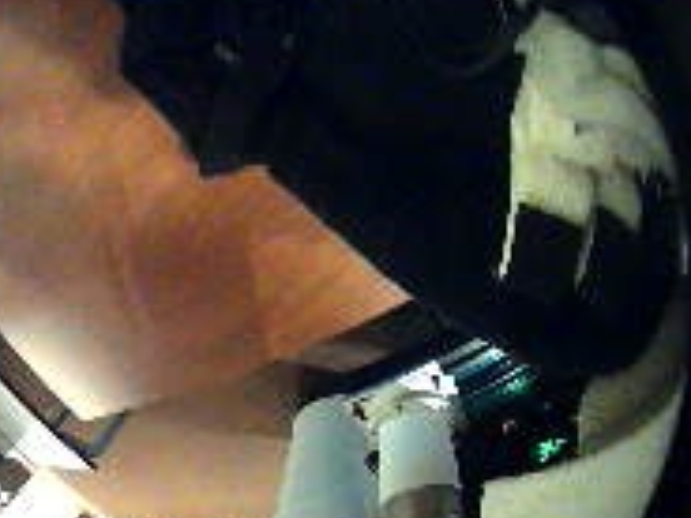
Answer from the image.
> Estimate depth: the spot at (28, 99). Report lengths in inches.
5
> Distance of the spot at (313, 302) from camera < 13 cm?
no
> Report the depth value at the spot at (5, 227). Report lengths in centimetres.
17
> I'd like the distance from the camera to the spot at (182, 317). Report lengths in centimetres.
24
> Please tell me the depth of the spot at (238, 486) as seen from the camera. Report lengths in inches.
69
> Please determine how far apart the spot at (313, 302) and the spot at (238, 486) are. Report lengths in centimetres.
244
